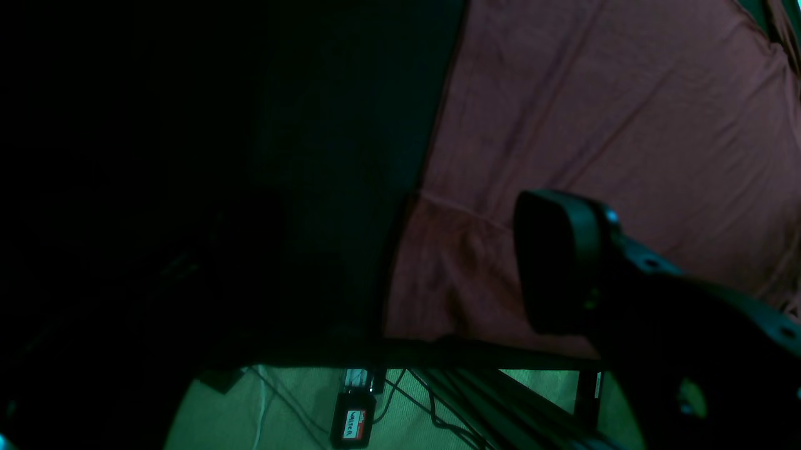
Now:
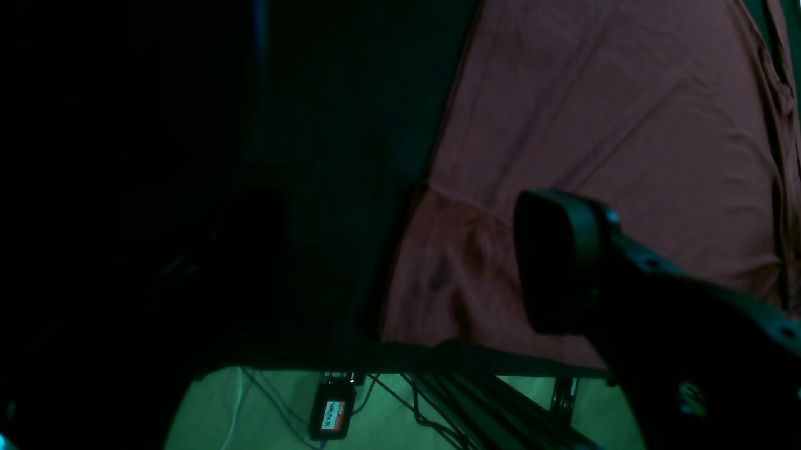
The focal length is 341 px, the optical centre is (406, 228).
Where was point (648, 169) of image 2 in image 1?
[638, 166]
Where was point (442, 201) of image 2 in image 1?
[435, 208]
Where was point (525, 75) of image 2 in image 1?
[507, 89]
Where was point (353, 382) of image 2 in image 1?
[372, 391]
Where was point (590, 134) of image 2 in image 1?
[575, 138]
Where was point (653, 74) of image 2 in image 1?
[635, 77]
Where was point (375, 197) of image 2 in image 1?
[373, 208]
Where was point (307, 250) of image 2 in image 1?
[314, 257]
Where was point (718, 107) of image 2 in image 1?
[707, 102]
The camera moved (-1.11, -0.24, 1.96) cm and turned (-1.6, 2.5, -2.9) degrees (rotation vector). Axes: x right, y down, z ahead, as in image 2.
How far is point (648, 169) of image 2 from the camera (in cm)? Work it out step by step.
Same point in image 1: (638, 166)
Lens distortion: small
With the camera's turn undone = (638, 166) rotated by (1.6, -2.5, 2.9) degrees = (621, 169)
Disparity in x = 621 - 648 = -27 px
Pixels from centre = 621 - 406 = 215 px
Depth = (focal length · move right - pixels from centre · move ahead) / disparity = (341 · (-1.11) - 215 · 1.96) / (-27) = (-378.51 - 421.4) / (-27) = -799.91 / (-27) = 29.6 cm
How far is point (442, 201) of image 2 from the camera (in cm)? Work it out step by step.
Same point in image 1: (435, 208)
Lens distortion: small
With the camera's turn undone = (435, 208) rotated by (1.6, -2.5, 2.9) degrees = (421, 200)
Disparity in x = 421 - 442 = -21 px
Pixels from centre = 421 - 406 = 15 px
Depth = (focal length · move right - pixels from centre · move ahead) / disparity = (341 · (-1.11) - 15 · 1.96) / (-21) = (-378.51 - 29.4) / (-21) = -407.91 / (-21) = 19.4 cm
